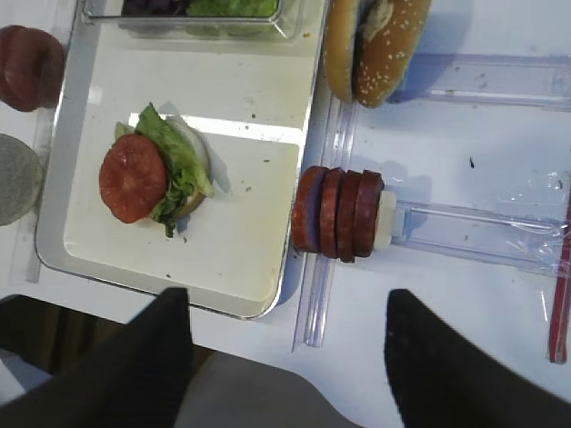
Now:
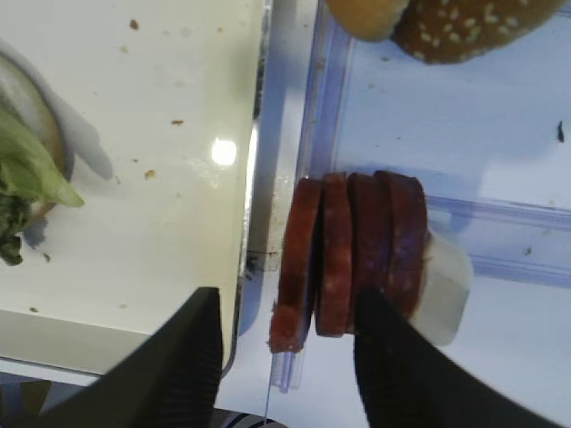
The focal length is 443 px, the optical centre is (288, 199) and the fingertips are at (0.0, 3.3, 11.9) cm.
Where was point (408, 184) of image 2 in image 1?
[373, 172]
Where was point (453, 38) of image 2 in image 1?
[370, 88]
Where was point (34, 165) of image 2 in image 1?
[195, 171]
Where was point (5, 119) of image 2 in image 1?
[187, 150]
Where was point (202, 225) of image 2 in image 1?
[271, 219]
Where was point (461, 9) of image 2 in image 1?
[370, 76]
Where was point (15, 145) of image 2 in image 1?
[189, 161]
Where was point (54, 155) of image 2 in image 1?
[204, 173]
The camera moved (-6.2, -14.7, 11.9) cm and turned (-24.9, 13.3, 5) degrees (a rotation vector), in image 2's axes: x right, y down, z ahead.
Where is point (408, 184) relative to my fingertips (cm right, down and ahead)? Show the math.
In image 1: (373, 172)
Lens distortion: small
With the camera's turn undone = (373, 172) rotated by (24.9, -13.3, -5) degrees = (260, -42)
Parallax in y = -42 - 184 = -226 px
Pixels from centre = -42 - 199 = -241 px
Depth = (focal length * move down - pixels from centre * move ahead) / parallax = (443 * (-14.7) - (-241) * 11.9) / (-226) = (-6512.1 - (-2867.9)) / (-226) = -3644.2 / (-226) = 16.1 cm
Right of the camera = (x - centre x) * depth / focal length = (408 - 288) * 16.1 / 443 = 4.4 cm
Down from the camera = (y - centre y) * depth / focal length = (184 - 199) * 16.1 / 443 = -0.5 cm
From the fingertips = (right, down, depth) - fingertips = (4.4, -0.5, 16.1) - (0.0, 3.3, 11.9) = (4.4, -3.8, 4.2) cm
Would the fingertips close on that exact spot? no
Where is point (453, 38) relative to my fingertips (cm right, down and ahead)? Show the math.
In image 1: (370, 88)
Lens distortion: small
With the camera's turn undone = (370, 88) rotated by (24.9, -13.3, -5) degrees = (250, -160)
Parallax in x = 250 - 453 = -203 px
Pixels from centre = 250 - 288 = -38 px
Depth = (focal length * move right - pixels from centre * move ahead) / parallax = (443 * (-6.2) - (-38) * 11.9) / (-203) = (-2746.6 - (-452.2)) / (-203) = -2294.4 / (-203) = 11.3 cm
Right of the camera = (x - centre x) * depth / focal length = (453 - 288) * 11.3 / 443 = 4.2 cm
Down from the camera = (y - centre y) * depth / focal length = (38 - 199) * 11.3 / 443 = -4.1 cm
From the fingertips = (right, down, depth) - fingertips = (4.2, -4.1, 11.3) - (0.0, 3.3, 11.9) = (4.2, -7.4, -0.6) cm
Would the fingertips close on that exact spot? no
